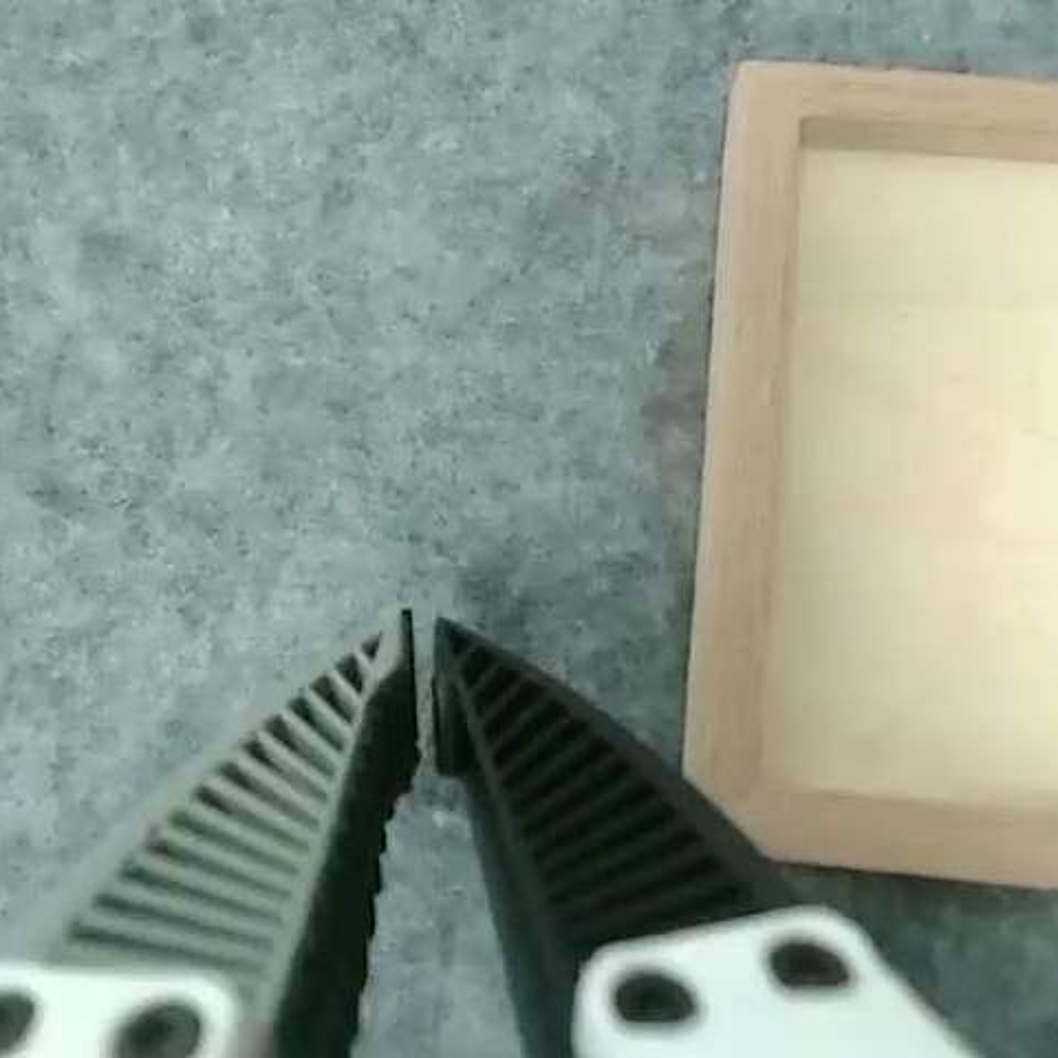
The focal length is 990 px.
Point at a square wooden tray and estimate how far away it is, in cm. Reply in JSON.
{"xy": [957, 627], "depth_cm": 15.0}
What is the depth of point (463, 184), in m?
0.168
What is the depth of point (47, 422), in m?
0.164
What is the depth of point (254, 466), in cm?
16.1
